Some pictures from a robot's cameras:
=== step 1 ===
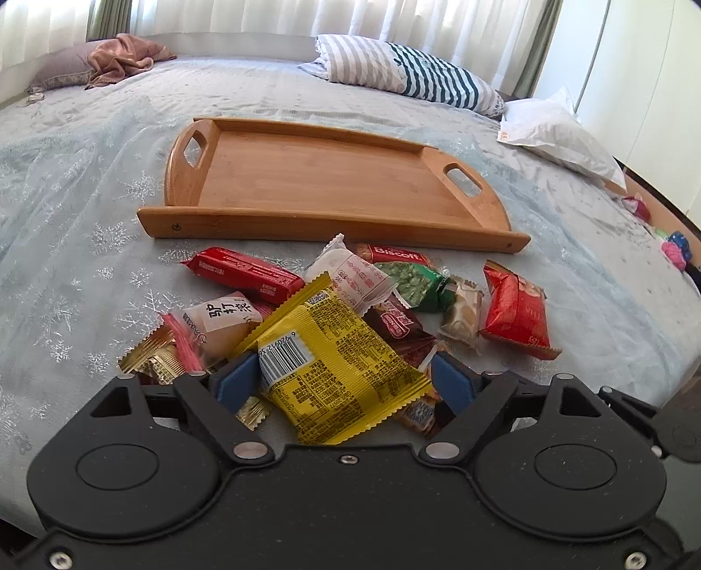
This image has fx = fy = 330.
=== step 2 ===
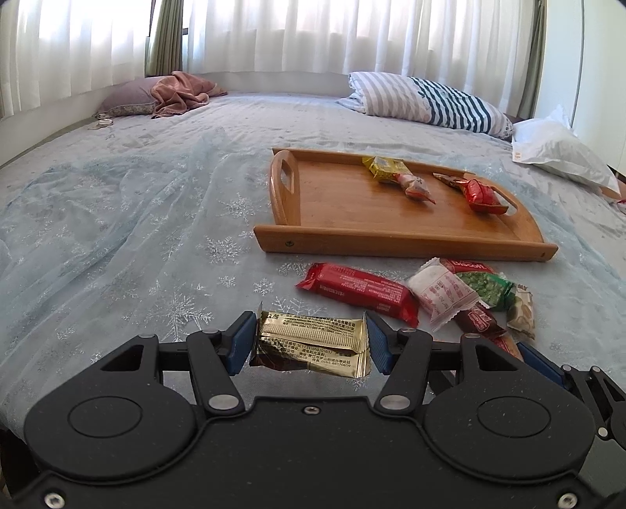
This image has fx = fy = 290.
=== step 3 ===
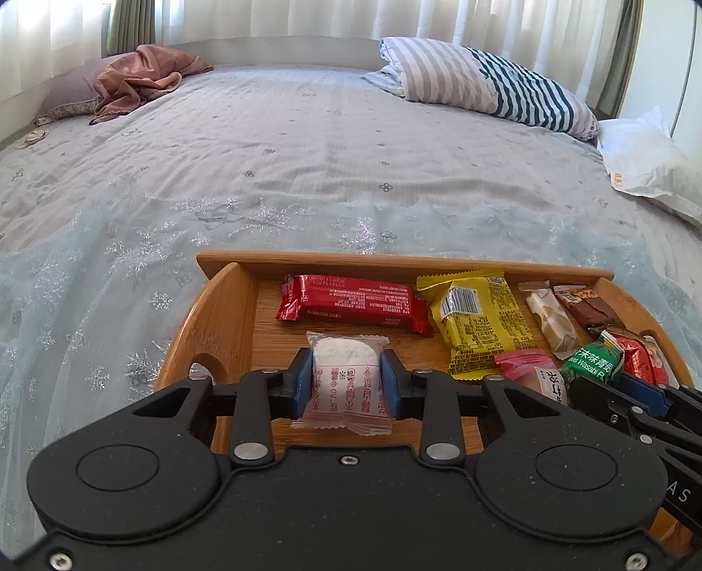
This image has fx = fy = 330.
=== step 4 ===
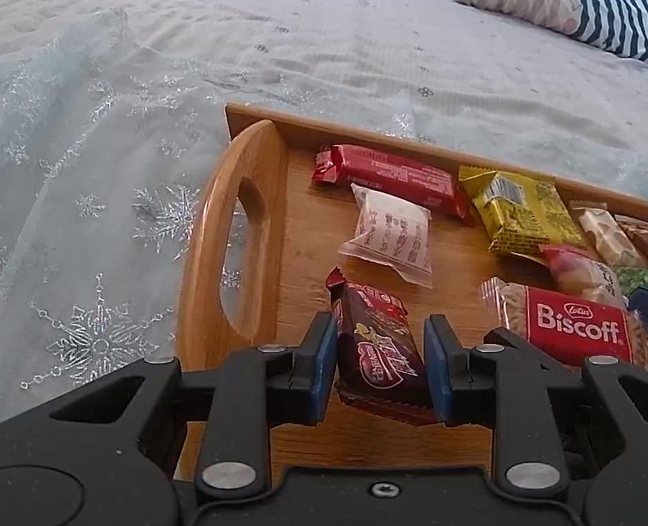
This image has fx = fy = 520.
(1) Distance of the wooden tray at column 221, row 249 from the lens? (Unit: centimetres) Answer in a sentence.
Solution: Its depth is about 18.8 cm.
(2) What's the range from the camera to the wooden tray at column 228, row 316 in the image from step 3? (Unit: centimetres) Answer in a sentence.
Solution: I'd say 17.2 cm.
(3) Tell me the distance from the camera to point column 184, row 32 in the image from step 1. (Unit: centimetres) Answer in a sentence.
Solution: That's 114.0 cm.
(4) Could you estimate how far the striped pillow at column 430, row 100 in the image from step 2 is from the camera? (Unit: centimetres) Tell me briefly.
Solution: Depth: 115.9 cm.
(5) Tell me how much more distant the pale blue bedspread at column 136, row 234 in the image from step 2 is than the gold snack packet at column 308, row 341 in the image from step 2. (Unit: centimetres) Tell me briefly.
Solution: Looks like 10.9 cm.
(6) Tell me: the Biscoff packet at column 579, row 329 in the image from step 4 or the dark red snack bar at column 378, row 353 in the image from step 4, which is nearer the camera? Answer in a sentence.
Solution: The dark red snack bar is closer to the camera.
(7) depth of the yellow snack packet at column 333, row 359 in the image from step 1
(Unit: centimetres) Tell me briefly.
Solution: About 14.2 cm from the camera.
